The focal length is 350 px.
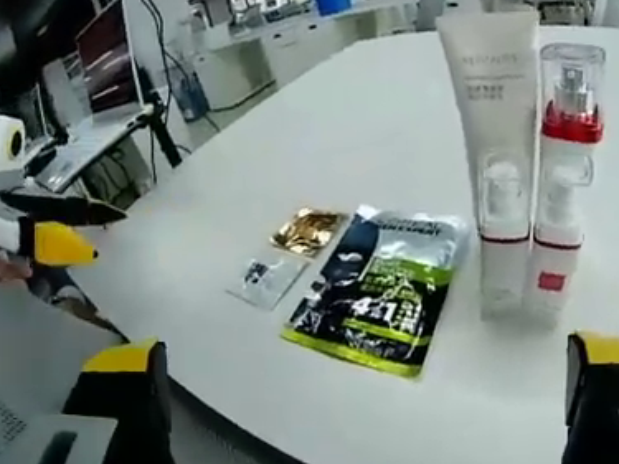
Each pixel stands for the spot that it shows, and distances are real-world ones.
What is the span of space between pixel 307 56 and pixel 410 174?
104.17 inches

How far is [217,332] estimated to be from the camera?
297 millimetres

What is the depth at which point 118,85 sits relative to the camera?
0.614 m

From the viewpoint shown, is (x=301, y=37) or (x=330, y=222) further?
(x=301, y=37)

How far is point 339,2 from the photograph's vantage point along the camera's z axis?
7.680 ft

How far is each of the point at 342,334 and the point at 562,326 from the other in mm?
157

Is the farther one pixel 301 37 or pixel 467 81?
pixel 301 37

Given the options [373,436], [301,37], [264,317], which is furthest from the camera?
[301,37]

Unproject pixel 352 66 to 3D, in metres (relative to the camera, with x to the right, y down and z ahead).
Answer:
(0.104, -0.433, 0.837)

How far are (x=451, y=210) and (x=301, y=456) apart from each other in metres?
0.248

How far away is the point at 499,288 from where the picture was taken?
182 mm

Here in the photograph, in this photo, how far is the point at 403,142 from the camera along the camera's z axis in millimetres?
436

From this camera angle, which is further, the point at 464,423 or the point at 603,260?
the point at 603,260

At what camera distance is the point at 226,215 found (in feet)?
1.468

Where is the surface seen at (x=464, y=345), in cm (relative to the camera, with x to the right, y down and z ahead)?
(9.9, 7.9, 20.7)

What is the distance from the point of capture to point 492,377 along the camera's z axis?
0.182 meters

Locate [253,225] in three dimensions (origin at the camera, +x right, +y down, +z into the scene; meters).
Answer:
(-0.066, -0.007, 0.407)

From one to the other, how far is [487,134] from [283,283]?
0.702 ft

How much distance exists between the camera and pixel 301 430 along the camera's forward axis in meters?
0.204

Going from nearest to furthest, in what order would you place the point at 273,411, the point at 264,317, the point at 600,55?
1. the point at 600,55
2. the point at 273,411
3. the point at 264,317

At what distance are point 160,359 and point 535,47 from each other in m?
0.224

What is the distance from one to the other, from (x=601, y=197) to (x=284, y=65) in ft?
9.902

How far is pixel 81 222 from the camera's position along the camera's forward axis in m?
0.302
